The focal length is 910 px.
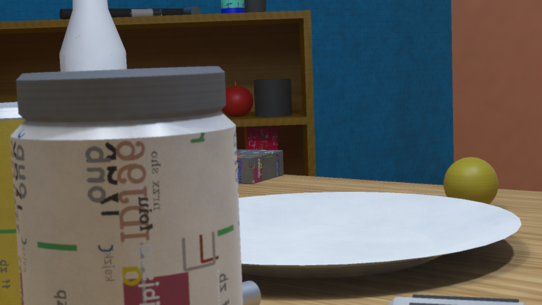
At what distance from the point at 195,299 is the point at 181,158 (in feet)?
0.145

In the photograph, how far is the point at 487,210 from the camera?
24.46 inches

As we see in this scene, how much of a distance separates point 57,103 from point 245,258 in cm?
30.4

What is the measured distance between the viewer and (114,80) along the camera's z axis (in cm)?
27.0

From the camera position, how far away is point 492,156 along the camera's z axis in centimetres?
246.4

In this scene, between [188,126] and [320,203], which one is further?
[320,203]

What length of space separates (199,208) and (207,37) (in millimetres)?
2028

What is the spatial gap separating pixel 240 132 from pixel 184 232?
2030 millimetres

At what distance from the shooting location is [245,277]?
1.744 ft

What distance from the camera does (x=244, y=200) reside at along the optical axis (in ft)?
2.305

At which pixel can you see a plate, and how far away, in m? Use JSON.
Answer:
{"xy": [360, 232], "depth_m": 0.634}

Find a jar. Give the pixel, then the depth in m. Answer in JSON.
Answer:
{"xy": [126, 188], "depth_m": 0.270}

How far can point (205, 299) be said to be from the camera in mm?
285

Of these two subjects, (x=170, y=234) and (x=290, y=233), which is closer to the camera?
(x=170, y=234)

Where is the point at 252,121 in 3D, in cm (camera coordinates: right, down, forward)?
(-4.1, -6.8, 201.5)

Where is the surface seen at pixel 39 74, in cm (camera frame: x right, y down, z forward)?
(-7.1, -2.4, 27.9)

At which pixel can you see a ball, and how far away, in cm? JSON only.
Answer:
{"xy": [471, 180], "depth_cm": 70.4}

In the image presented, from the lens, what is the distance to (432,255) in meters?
0.482

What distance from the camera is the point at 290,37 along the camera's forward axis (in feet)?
7.485

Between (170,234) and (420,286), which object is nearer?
(170,234)
